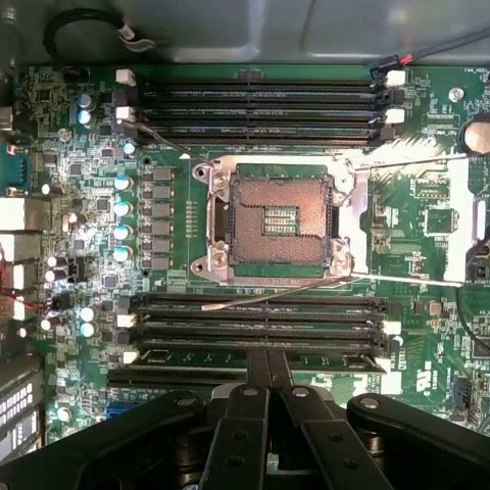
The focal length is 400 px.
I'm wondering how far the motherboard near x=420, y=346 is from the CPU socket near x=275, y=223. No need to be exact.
Looks like 112 mm.
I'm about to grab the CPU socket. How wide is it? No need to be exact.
I'd estimate 86 mm.
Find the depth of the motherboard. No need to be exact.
Around 234 mm.
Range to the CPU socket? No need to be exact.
The depth is 234 mm.
